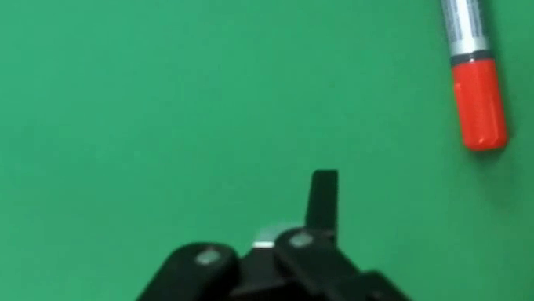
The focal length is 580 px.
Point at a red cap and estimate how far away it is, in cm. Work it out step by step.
Position in the image: (474, 74)
Opposite edges: (472, 61), (487, 149)
Size in the image = √((487 − 472)² + (149 − 61)²) = 89 px
Actual size ≈ 3.8 cm
Distance from the camera = focal length × actual size / size in the image = 580 × 3.8 / 89 = 24.8 cm
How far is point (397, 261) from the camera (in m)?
0.269
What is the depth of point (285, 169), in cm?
29.3
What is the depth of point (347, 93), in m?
0.277
